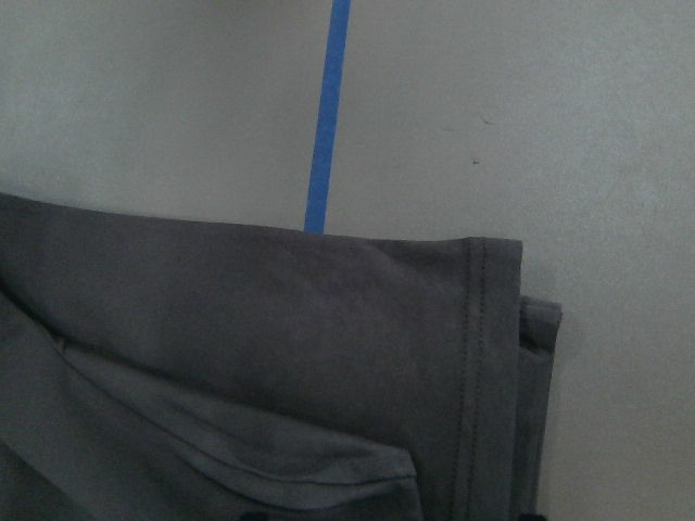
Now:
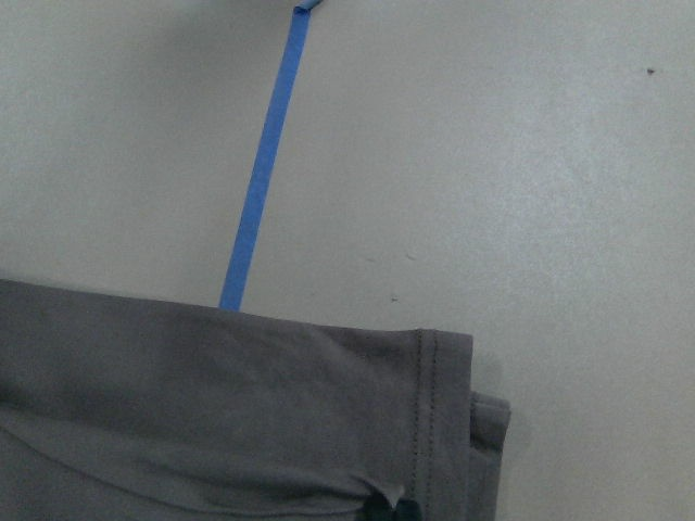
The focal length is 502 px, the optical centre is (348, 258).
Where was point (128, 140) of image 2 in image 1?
[206, 53]
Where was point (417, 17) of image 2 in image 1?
out of view
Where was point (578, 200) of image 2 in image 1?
[655, 47]
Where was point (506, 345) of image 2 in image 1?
[592, 192]
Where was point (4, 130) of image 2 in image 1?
[95, 61]
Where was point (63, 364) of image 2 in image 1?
[175, 251]
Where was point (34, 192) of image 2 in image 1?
[128, 111]
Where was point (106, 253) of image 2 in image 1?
[200, 154]
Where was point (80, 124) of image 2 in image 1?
[161, 45]
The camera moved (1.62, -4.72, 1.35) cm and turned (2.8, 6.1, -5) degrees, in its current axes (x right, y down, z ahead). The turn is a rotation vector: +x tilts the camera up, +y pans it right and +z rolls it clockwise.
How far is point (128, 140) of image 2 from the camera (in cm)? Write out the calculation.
Match in image 1: (206, 53)
Lens distortion: small
Without the rotation = (206, 53) rotated by (-2.8, -6.1, 5) degrees = (168, 61)
Shift in y = 61 - 140 = -79 px
Pixels from centre = 61 - 258 = -197 px
Depth = (focal length * move down - pixels from centre * move ahead) / shift = (502 * (-4.72) - (-197) * 1.35) / (-79) = (-2369.44 - (-265.95)) / (-79) = -2103.49 / (-79) = 26.6 cm
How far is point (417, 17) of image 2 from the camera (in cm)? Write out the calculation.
Match in image 1: out of view, so can't triangulate
Depth by eye: about 27.7 cm
